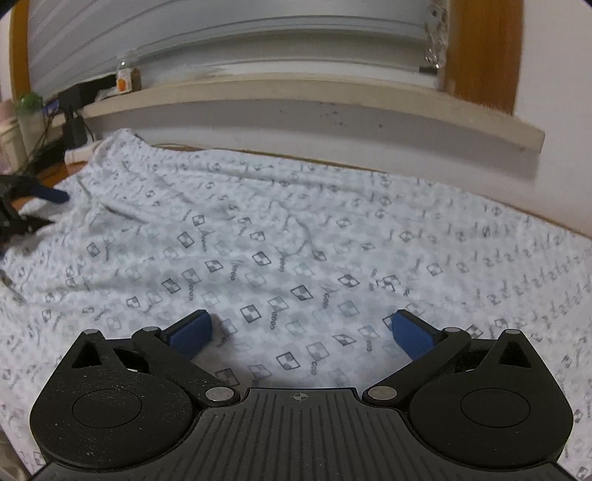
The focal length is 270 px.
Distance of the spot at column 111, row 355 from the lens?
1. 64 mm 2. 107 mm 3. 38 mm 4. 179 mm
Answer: 1
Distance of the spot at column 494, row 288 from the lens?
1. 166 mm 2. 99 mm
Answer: 1
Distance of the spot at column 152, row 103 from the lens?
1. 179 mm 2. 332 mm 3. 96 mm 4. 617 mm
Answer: 2
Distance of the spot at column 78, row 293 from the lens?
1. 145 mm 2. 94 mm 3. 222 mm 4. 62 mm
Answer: 1
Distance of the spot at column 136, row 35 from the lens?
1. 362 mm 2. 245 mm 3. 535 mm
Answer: 1
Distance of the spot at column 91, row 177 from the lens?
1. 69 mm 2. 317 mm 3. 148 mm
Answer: 2
